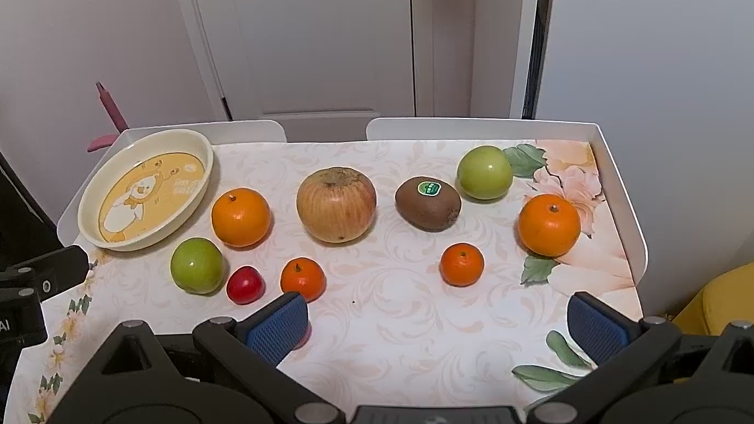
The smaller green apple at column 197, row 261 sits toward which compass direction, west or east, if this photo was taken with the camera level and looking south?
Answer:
east
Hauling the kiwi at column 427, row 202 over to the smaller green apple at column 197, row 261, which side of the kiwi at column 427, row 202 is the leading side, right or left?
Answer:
left
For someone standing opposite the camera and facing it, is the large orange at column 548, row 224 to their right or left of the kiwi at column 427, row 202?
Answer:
left
